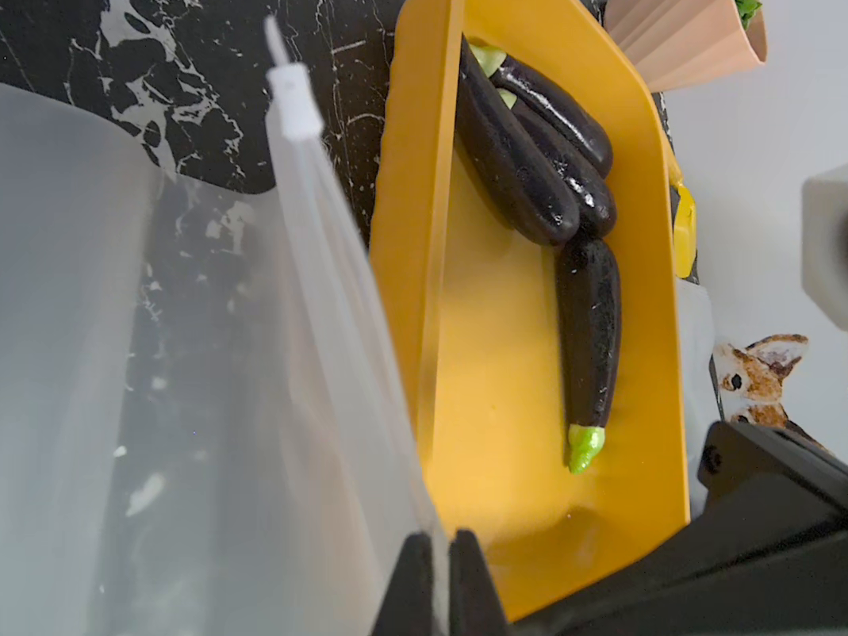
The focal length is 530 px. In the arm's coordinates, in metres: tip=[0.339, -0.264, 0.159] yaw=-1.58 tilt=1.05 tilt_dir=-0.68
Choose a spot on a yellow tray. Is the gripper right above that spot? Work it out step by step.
Yellow tray: at (424, 206)
Spot straight below the gripper: (145, 489)
Gap right in the picture ~ 0.073 m
Gap up in the picture ~ 0.104 m
Picture right, in the arm's axes = (cos(yaw), sin(yaw)) = (cos(-1.58), sin(-1.58)) = (-0.009, -1.000)
Picture up, in the arm's axes = (-sin(yaw), cos(yaw)) = (1.000, -0.009)
Move = gap right * picture right + gap up * picture up = 0.073 * (-0.009, -1.000) + 0.104 * (1.000, -0.009) = (0.103, -0.074) m
Target = tip + move = (0.339, -0.264) + (0.103, -0.074) = (0.442, -0.338) m
Distance to move = sqrt(0.103**2 + (-0.074)**2) = 0.127 m
Lined up (within 0.02 m)? 0.127 >= 0.02, so no
